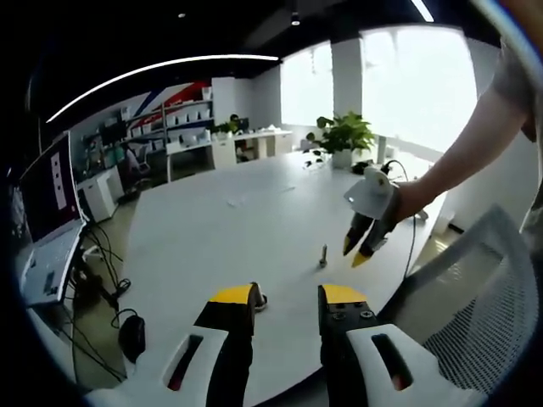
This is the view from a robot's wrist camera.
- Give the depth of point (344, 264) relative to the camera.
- It's about 15.5 inches away.
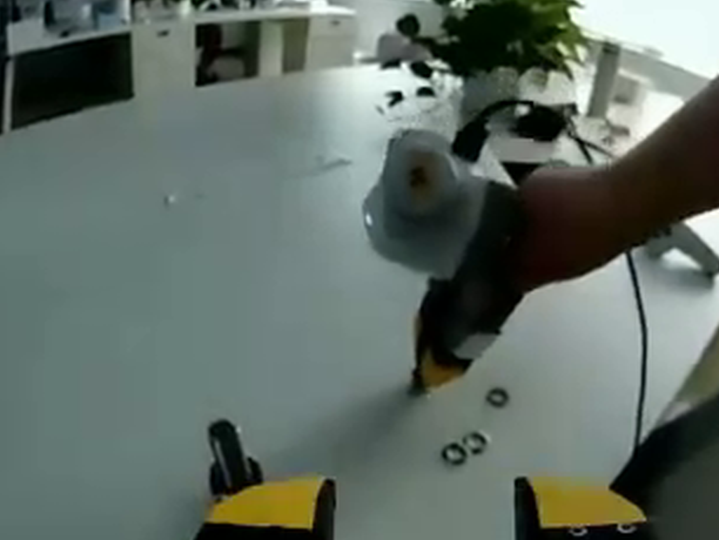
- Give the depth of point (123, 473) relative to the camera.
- It's about 12.0 inches away.
